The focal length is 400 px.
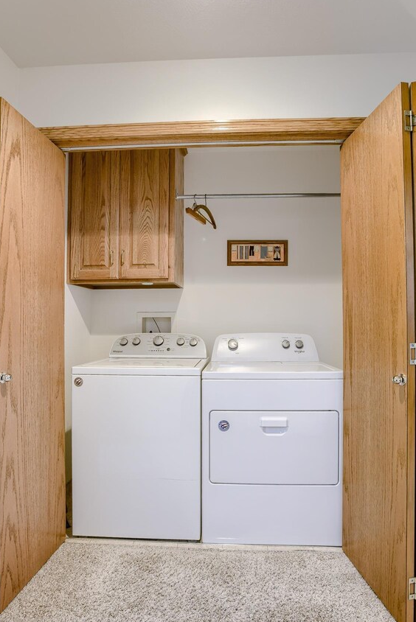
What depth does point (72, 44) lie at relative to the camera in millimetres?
1915

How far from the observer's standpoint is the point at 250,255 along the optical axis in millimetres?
2915

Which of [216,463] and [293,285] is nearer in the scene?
[216,463]

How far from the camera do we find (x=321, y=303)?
2.91m

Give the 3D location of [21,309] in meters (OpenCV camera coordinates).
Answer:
(-0.80, 0.00, 1.72)

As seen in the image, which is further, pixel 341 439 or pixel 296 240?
pixel 296 240

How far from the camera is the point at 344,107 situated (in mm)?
1949

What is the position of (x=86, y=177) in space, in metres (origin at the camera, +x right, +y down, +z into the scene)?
(-0.79, -0.87, 2.63)

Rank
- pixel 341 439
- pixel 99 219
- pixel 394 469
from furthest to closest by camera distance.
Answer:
pixel 99 219
pixel 341 439
pixel 394 469

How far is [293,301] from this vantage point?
9.59ft

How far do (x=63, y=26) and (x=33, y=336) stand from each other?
55.1 inches

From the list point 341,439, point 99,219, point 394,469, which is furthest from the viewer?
point 99,219

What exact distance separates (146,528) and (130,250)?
1625 mm

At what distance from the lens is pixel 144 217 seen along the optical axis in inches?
102

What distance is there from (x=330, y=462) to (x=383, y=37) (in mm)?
2059

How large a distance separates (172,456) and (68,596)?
0.74 m

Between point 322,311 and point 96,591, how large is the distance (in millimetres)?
2137

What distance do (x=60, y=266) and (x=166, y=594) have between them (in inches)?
63.9

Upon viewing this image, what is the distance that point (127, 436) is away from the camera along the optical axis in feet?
7.02

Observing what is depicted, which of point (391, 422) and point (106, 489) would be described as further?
point (106, 489)

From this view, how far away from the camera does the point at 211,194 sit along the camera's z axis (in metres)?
2.87

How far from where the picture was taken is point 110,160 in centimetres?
260

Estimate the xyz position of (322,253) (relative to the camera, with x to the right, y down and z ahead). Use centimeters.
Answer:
(83, -42, 291)
